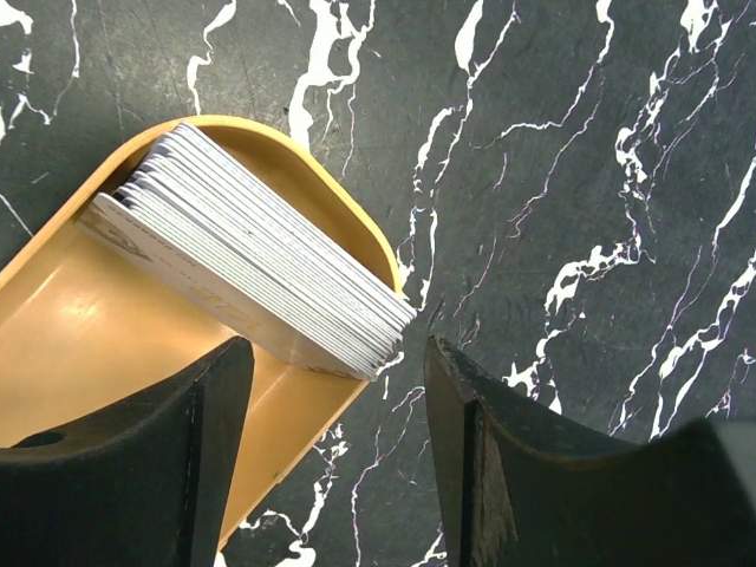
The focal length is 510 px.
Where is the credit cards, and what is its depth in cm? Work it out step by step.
Pixel: (261, 266)
Endpoints: (133, 173), (390, 353)
Span in the image = √((390 - 133)² + (353 - 173)²) = 314 px
Real span ≈ 8.4 cm
Distance = focal length · real span / span in the image = 510 · 8.4 / 314 = 13.6 cm
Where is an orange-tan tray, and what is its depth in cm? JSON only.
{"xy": [37, 354], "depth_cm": 16.5}
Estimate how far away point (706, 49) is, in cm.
24.9
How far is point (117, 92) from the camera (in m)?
0.16
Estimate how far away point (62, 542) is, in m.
0.06
